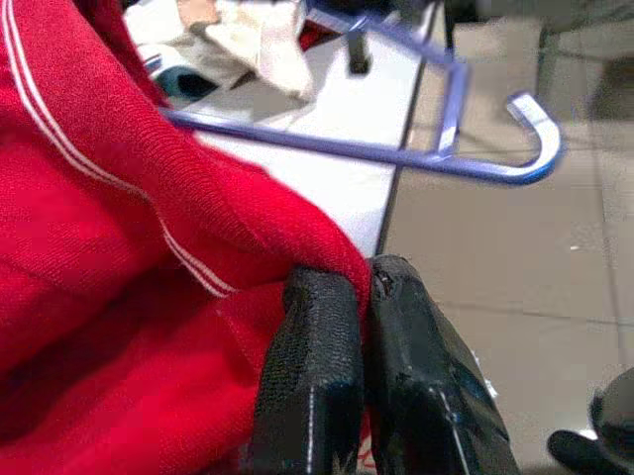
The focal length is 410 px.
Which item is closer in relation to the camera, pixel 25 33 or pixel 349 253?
pixel 349 253

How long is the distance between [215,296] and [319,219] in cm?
5.2

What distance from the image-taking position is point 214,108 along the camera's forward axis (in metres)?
0.425

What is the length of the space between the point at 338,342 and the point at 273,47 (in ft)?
1.227

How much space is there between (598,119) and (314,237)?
4.204 feet

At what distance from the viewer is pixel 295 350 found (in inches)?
2.46

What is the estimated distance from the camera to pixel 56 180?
124 millimetres

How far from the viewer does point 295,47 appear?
38.8 centimetres

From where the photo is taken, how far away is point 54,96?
0.113 meters

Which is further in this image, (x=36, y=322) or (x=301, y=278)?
(x=36, y=322)

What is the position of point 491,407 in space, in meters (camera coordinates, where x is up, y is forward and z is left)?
(-0.026, 0.061, -0.027)

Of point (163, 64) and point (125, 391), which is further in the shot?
point (163, 64)

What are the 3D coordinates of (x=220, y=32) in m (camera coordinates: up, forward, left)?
(0.204, 0.393, 0.098)

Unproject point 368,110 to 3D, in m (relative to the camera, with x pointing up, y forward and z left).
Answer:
(0.111, 0.348, -0.042)

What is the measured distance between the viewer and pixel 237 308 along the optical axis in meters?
0.103

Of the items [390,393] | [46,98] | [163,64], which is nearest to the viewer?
[390,393]

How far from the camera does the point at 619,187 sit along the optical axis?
3.093ft

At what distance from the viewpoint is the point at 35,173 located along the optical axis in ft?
0.412

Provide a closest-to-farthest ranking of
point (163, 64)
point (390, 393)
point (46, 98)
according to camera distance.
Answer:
point (390, 393) → point (46, 98) → point (163, 64)

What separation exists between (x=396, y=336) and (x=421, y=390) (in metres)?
0.011

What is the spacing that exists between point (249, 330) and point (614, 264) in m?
1.004

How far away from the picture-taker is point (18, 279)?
0.114 meters

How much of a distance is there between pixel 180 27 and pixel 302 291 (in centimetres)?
49.1
